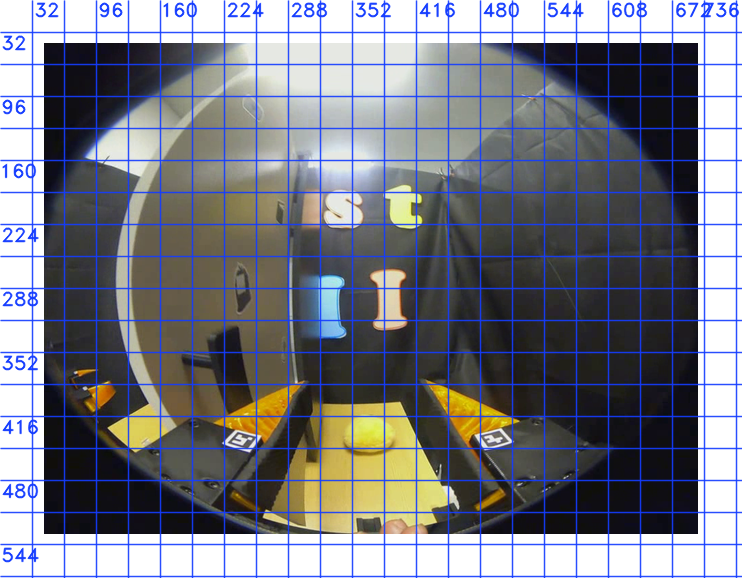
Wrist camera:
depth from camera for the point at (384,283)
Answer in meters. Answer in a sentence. It's about 0.962 metres away.
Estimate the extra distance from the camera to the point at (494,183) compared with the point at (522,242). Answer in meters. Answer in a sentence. Depth difference is 0.083 metres.
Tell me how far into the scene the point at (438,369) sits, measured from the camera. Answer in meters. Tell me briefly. Roughly 0.941 metres.
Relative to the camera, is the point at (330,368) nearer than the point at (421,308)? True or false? True
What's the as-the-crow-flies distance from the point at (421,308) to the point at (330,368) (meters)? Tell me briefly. Best guess: 0.515 metres.
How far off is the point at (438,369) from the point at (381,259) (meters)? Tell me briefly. Estimated: 0.641 metres.
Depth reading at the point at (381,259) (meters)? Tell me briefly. 0.962 metres.
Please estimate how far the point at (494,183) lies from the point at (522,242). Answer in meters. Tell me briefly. Just about 0.285 metres.
